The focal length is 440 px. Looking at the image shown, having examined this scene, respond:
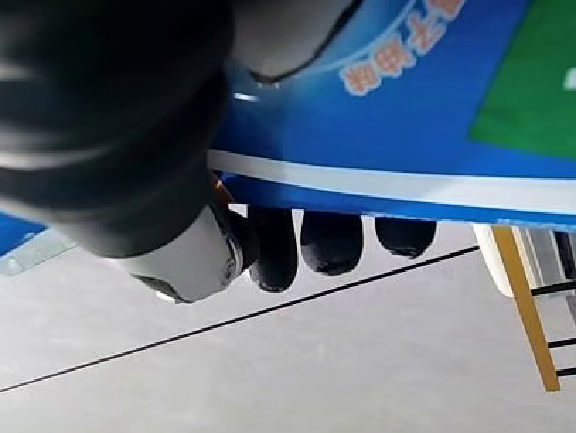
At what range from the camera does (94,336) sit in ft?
2.225

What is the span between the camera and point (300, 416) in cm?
71.5

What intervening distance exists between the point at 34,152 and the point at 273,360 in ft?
2.042

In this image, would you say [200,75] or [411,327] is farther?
[411,327]

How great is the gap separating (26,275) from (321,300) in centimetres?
41.3

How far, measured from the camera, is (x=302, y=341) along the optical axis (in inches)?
24.27

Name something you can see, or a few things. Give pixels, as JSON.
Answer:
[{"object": "tube", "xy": [501, 88]}]

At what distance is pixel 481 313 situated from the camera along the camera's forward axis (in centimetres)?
54.6

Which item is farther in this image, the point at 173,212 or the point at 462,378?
the point at 462,378

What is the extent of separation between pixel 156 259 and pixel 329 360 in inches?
22.64

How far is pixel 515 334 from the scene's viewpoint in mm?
553

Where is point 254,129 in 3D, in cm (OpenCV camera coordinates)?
(-0.7, -1.9, 9.7)

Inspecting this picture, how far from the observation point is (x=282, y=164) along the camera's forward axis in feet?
0.324

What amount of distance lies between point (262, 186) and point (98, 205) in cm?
4.0

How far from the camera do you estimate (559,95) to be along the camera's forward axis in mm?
70

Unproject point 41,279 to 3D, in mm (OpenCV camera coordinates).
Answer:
(-344, 88, 625)

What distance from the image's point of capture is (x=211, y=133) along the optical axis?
0.272 feet

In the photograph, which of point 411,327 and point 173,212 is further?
point 411,327
